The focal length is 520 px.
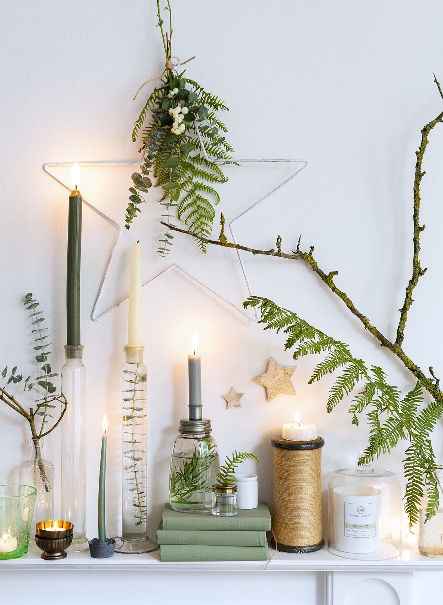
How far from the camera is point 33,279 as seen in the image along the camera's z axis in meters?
0.99

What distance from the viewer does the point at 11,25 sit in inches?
39.7

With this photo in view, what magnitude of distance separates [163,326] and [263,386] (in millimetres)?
222

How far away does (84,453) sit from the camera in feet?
3.08

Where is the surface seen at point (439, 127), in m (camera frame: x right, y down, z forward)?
(0.42, -0.34, 1.00)

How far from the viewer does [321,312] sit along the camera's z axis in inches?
38.9

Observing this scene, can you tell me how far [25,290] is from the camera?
993 mm

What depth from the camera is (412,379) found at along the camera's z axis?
981 mm

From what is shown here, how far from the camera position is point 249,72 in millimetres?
1004

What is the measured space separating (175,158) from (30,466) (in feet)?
2.03

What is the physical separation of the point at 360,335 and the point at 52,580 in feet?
2.38

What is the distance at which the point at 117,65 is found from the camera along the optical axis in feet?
3.29

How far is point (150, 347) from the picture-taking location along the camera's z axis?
3.24 ft

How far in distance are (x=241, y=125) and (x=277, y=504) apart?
702 mm

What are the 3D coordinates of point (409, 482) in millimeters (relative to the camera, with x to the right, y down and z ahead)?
(341, 326, 941)

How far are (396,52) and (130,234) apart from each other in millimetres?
624

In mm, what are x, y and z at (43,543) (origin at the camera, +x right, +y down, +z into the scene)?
(-294, 397, 854)

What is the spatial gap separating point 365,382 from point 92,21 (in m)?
0.87
